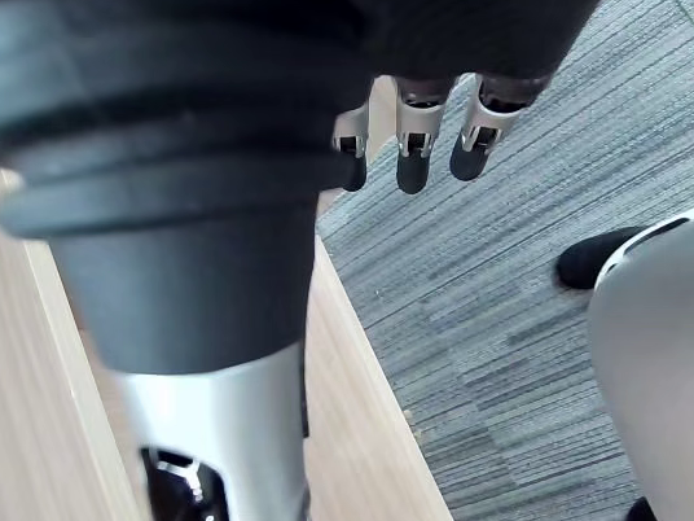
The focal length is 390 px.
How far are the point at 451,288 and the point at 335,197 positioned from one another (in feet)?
0.890

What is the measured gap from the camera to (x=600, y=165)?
1.743 feet

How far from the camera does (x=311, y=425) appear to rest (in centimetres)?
64.6

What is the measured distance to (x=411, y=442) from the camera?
617mm

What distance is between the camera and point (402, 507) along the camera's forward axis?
56.8 cm

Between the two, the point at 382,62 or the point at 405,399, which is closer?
the point at 382,62

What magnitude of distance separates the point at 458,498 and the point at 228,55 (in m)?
0.703

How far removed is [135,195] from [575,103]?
64.7 centimetres

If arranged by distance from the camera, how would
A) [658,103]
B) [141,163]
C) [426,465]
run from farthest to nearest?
[426,465], [658,103], [141,163]

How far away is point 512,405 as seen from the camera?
22.29 inches

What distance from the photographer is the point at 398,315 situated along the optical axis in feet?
2.165

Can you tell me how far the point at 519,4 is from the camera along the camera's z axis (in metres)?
0.065

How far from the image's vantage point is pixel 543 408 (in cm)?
54.6

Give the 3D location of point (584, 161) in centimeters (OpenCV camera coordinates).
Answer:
(32.9, -13.7, 54.0)

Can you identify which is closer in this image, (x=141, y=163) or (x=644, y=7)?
(x=141, y=163)

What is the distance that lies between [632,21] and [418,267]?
0.440 meters

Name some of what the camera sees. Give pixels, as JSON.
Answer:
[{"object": "wooden door panel", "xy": [26, 446]}]

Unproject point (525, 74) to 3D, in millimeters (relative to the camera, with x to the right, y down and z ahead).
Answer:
(40, -42, 89)
